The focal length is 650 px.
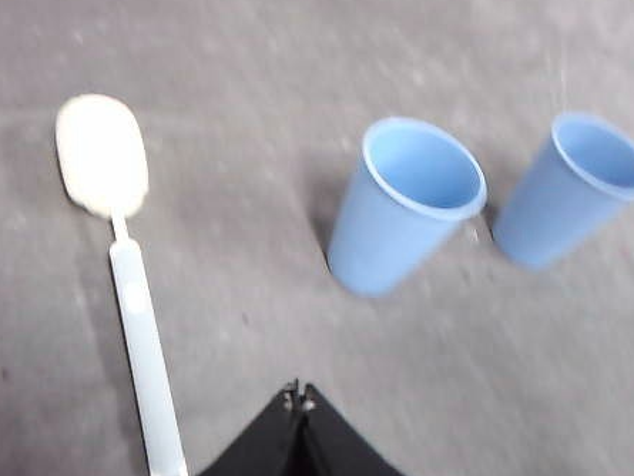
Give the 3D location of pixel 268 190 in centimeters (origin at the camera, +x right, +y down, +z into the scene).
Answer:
(-3.8, -3.7, 50.4)

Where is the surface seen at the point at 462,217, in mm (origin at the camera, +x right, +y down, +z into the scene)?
(86, -12, 389)

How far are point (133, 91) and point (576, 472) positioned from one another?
43.1cm

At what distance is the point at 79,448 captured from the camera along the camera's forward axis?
335 millimetres

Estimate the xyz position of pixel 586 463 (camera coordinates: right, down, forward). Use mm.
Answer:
(182, 153, 436)

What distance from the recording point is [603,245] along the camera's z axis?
597 millimetres

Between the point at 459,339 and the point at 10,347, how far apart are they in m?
0.298

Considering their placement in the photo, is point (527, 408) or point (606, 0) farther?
point (606, 0)

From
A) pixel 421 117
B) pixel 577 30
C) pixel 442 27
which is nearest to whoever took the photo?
pixel 421 117

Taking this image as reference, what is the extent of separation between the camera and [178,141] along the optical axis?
0.506 meters

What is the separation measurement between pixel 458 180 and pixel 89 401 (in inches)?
10.46

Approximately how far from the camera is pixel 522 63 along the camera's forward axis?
76.2 cm

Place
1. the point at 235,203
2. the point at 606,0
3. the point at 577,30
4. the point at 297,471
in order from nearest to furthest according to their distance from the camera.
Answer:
the point at 297,471 → the point at 235,203 → the point at 577,30 → the point at 606,0

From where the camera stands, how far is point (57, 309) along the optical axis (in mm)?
382

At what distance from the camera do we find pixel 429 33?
739 millimetres

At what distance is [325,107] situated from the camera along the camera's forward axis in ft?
1.944

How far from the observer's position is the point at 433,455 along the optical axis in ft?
1.321

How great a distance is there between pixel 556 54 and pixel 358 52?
11.05 inches

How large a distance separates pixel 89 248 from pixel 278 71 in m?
0.269

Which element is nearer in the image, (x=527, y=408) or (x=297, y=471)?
(x=297, y=471)

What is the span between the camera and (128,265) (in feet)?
1.317

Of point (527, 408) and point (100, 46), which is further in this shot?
point (100, 46)

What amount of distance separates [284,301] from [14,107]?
243mm
